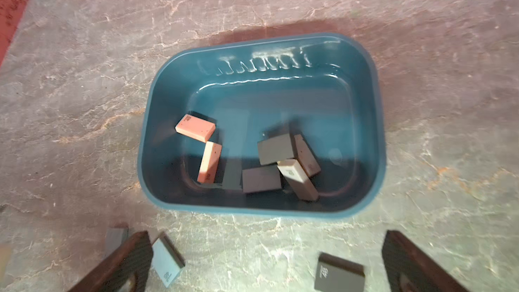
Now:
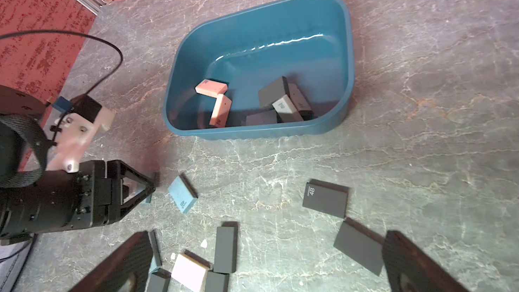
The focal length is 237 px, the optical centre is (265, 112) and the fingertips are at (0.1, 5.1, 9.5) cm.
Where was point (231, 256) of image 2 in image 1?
out of view
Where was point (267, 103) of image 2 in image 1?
[270, 161]
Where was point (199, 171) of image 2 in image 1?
[184, 231]
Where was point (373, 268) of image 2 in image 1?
out of view
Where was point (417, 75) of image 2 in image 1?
[437, 138]
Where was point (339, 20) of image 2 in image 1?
[361, 73]
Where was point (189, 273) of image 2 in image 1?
out of view
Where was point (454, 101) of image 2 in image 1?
[476, 174]
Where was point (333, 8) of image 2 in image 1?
[353, 56]
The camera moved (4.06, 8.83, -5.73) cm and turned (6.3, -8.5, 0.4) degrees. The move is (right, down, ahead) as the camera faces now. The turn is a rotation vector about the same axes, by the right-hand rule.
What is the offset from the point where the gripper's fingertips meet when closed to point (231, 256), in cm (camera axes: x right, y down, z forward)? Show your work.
Match in image 1: out of view, so can't triangulate
Depth by eye ≈ 27.0 cm
Right of the camera ≈ -3.9 cm
Down from the camera ≈ 15.3 cm
Offset = (right, down, depth) − fingertips = (-3.9, 15.3, 27.0) − (0.1, 5.1, 9.5) = (-4.0, 10.2, 17.5) cm
Between the fingers? no
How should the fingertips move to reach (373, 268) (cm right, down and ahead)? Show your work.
Match in image 1: out of view, so can't triangulate
Depth by eye ≈ 21.7 cm
Right of the camera ≈ 9.8 cm
Down from the camera ≈ 13.3 cm
Offset = (right, down, depth) − fingertips = (9.8, 13.3, 21.7) − (0.1, 5.1, 9.5) = (9.7, 8.2, 12.2) cm
Between the fingers? no
